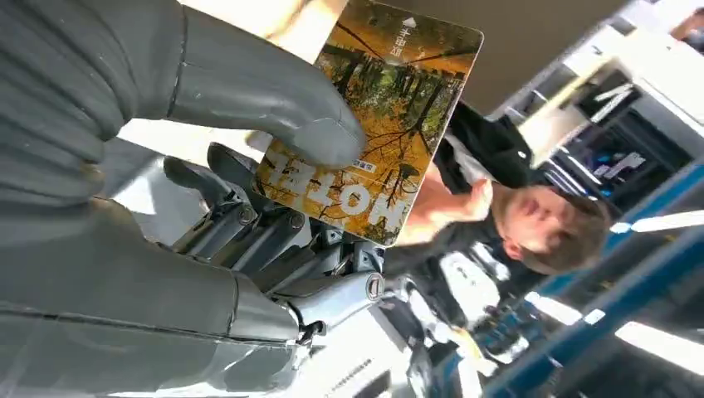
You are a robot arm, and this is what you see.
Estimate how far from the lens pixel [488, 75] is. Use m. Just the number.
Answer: 0.334
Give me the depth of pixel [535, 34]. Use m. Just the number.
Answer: 0.329
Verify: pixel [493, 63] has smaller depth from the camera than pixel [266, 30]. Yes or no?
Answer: Yes.
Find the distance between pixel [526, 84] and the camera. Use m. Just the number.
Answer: 0.312
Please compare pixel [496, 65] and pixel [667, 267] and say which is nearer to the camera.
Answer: pixel [496, 65]
